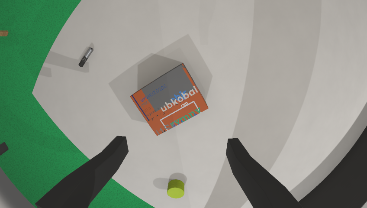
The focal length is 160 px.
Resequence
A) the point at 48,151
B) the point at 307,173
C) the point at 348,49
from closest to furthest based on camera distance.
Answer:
1. the point at 348,49
2. the point at 307,173
3. the point at 48,151

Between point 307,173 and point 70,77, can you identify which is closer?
point 70,77

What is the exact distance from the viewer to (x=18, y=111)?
1.246 m

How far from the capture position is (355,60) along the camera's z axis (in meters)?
0.249

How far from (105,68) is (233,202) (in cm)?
46.8

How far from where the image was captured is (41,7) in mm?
919

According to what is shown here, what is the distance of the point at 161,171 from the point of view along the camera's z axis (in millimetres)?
342

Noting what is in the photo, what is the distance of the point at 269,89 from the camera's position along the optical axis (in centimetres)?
28.4

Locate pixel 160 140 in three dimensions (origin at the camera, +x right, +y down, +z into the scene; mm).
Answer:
(-47, 75, 318)

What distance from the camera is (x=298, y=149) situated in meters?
0.325

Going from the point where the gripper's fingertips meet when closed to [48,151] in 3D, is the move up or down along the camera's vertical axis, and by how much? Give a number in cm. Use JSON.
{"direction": "down", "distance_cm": 55.1}

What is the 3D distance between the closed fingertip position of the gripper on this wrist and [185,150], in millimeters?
199

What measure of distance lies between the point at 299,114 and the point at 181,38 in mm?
309

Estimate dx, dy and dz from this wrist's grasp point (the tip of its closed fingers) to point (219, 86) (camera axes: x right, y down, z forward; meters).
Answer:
(0.072, -0.070, 0.149)

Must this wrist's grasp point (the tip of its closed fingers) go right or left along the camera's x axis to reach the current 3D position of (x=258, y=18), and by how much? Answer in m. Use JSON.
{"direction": "right", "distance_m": 0.148}

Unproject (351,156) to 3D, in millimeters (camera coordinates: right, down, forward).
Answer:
(611, 190, 315)

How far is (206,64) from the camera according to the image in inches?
10.77

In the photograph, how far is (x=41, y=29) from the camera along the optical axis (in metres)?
0.986

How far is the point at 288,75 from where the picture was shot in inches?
10.80

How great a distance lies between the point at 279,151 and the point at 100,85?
0.431 m

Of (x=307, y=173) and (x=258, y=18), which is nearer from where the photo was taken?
(x=258, y=18)

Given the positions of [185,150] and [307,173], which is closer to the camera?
[185,150]

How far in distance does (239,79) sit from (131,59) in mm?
205

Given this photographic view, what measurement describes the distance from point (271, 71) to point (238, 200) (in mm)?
353

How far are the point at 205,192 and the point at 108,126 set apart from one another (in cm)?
28.6

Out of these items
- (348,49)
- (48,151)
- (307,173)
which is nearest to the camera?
(348,49)

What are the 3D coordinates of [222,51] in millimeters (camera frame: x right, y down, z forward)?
(70, -94, 266)
